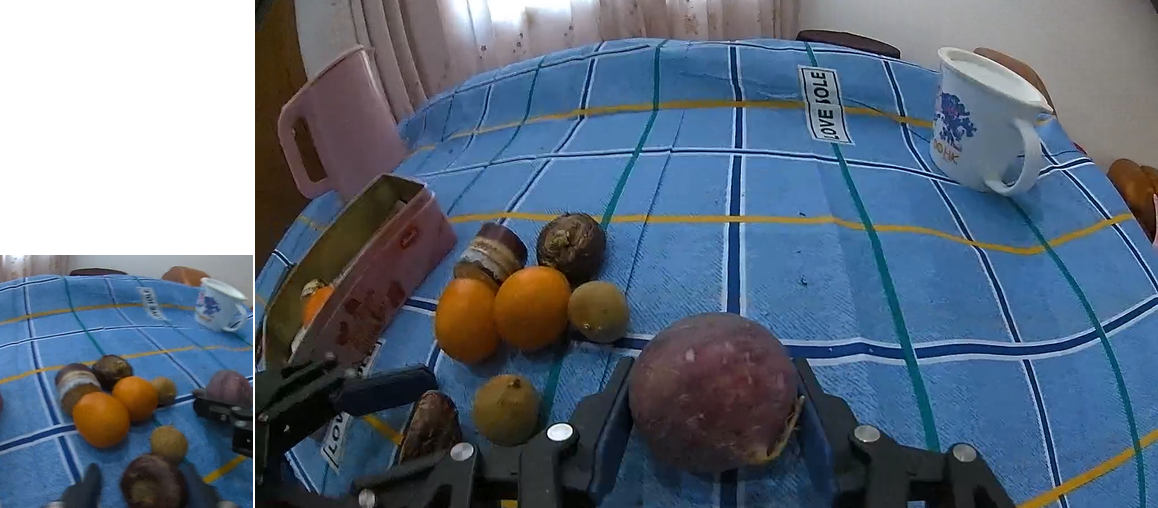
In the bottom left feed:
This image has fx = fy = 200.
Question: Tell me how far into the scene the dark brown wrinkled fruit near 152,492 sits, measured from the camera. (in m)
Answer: 0.091

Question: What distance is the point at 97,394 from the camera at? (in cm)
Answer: 13.5

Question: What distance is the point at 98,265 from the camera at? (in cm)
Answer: 214.3

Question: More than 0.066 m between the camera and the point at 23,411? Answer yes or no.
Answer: yes

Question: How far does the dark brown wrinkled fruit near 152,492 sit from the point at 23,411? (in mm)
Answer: 124

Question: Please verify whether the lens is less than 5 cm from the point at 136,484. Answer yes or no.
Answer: no

